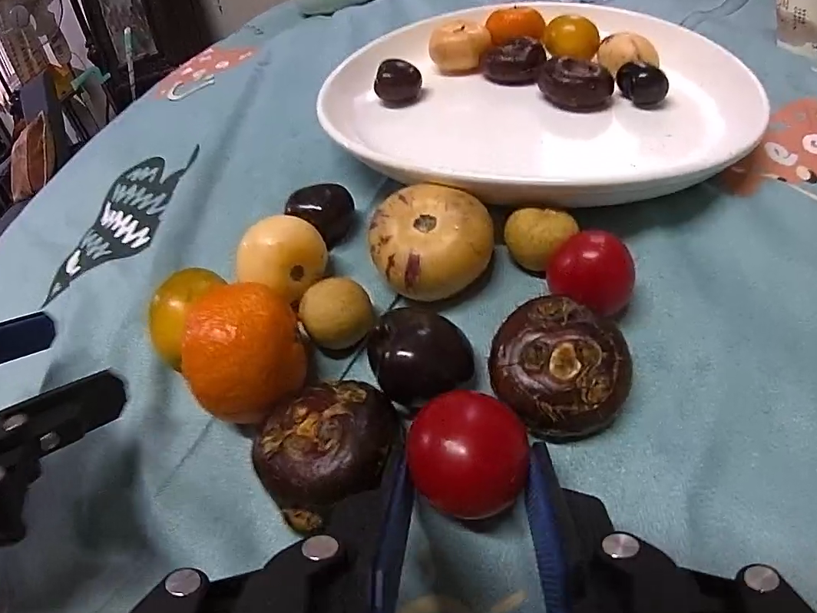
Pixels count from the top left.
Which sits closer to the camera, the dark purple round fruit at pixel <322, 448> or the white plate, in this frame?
dark purple round fruit
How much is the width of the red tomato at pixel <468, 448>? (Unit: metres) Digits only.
0.029
